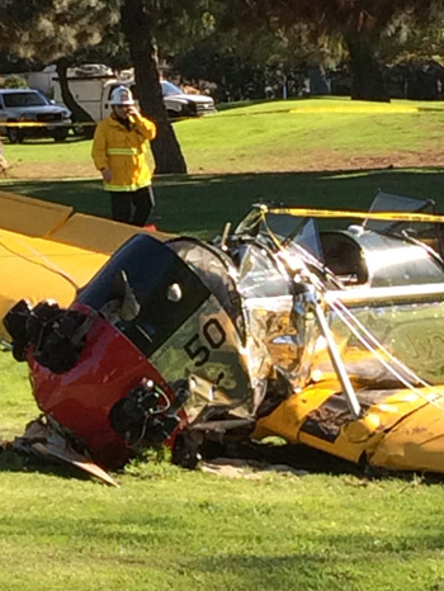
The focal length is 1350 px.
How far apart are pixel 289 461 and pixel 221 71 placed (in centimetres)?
7178

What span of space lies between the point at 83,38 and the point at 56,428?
27.4 m

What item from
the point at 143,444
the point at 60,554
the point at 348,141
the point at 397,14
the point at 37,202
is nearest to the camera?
the point at 60,554

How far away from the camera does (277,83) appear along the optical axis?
7864cm

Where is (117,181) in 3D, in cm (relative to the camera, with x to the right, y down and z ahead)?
(-127, -137, 1629)

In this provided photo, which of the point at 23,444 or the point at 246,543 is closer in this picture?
the point at 246,543

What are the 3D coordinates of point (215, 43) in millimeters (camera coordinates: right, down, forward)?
(-230, -8319, 44476)

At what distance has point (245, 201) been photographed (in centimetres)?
2391

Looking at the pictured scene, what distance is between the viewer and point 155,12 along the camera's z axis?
31.9 meters

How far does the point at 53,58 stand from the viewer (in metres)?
36.2

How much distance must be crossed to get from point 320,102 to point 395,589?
44.6 m

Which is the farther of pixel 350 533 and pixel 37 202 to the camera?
pixel 37 202

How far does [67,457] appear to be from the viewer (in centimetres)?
824

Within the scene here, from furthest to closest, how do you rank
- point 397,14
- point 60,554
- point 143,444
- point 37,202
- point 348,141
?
point 348,141, point 397,14, point 37,202, point 143,444, point 60,554

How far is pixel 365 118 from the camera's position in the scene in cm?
4200

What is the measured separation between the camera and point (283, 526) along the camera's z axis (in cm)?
677

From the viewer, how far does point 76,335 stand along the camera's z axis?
8.37 meters

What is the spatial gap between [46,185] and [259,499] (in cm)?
2193

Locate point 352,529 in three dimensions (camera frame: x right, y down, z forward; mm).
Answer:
(652, 1175, 6738)

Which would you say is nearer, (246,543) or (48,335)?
(246,543)

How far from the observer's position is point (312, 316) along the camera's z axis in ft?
29.1

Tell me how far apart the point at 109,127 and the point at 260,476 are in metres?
8.43

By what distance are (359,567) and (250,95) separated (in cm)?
7486
